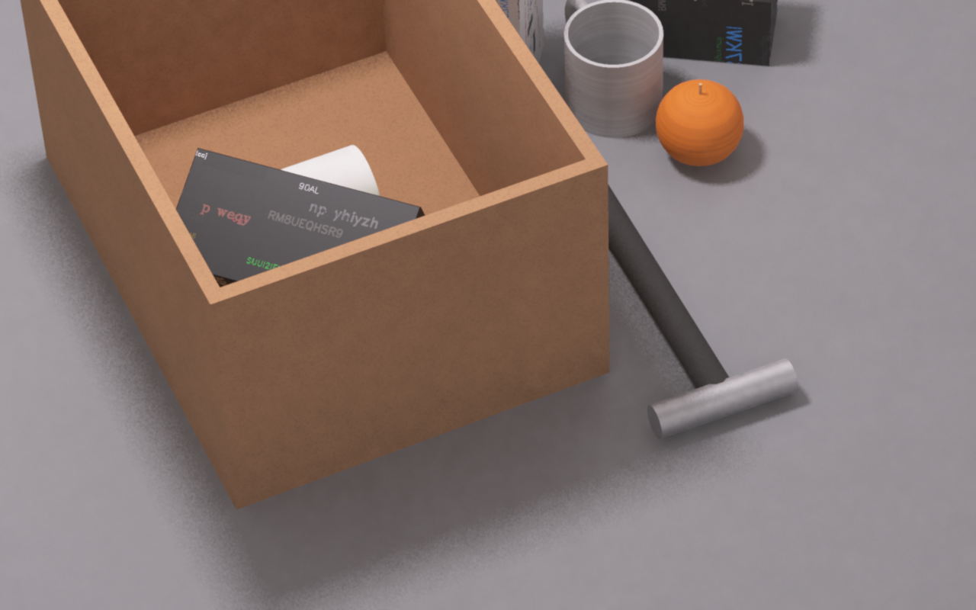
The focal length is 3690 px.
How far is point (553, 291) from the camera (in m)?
2.651
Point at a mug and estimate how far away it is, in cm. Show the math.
Position in the image: (613, 66)
Edges: (565, 69), (662, 69)
Apparent size = 662 − 565 = 97 px
Physical size ≈ 7.6 cm
Distance = focal length × physical size / apparent size = 3690 × 7.6 / 97 = 289.1 cm
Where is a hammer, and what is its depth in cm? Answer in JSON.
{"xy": [689, 344], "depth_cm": 272.7}
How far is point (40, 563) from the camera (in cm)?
263.6
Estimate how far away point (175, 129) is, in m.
2.926
